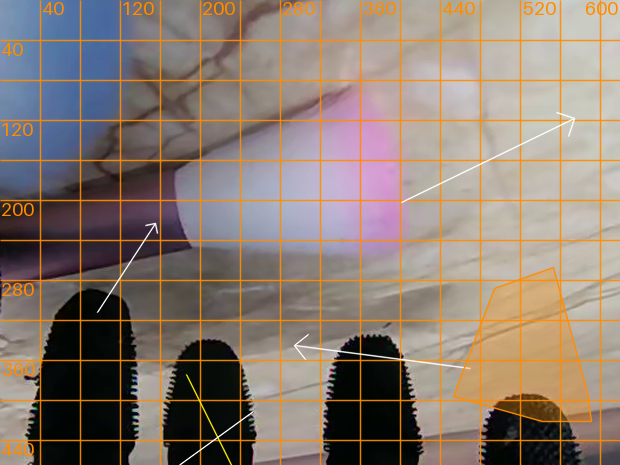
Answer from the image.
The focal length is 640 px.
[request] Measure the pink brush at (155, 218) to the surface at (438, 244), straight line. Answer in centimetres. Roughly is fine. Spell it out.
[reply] seven centimetres
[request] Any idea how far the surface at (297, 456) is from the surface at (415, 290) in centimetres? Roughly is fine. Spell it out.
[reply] twenty-six centimetres
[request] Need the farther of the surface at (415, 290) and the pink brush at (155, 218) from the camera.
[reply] the surface at (415, 290)
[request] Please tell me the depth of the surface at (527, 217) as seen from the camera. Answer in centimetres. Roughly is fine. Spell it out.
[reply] fourteen centimetres
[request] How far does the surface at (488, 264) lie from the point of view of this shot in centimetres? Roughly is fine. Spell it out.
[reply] sixteen centimetres
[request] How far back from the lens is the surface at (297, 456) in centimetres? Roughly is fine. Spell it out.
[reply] thirty-nine centimetres
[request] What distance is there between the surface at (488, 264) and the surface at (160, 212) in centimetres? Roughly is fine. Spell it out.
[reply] nine centimetres
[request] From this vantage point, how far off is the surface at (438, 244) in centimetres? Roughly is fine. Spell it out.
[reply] fourteen centimetres
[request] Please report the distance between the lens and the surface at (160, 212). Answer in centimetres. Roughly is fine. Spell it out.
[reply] ten centimetres
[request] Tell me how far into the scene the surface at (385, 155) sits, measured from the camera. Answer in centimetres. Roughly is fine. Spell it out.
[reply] ten centimetres
